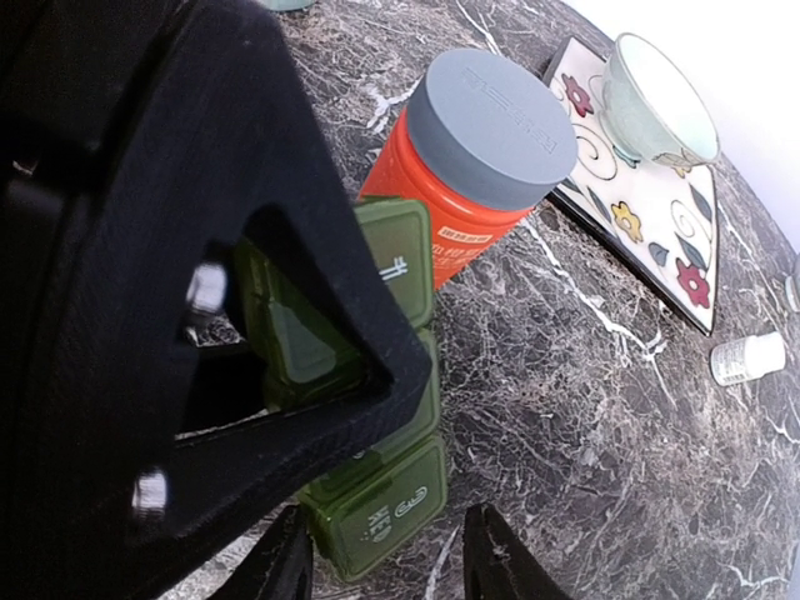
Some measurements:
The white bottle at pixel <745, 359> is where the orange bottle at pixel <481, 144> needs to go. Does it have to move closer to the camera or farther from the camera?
farther
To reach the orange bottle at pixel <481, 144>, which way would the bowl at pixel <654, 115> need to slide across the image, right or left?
left
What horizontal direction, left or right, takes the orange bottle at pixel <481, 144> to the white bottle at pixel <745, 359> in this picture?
right
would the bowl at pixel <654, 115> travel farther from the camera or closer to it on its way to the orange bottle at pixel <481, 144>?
closer
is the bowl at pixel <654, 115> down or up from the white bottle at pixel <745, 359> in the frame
up
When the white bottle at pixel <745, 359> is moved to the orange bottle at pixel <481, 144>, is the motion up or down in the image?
up
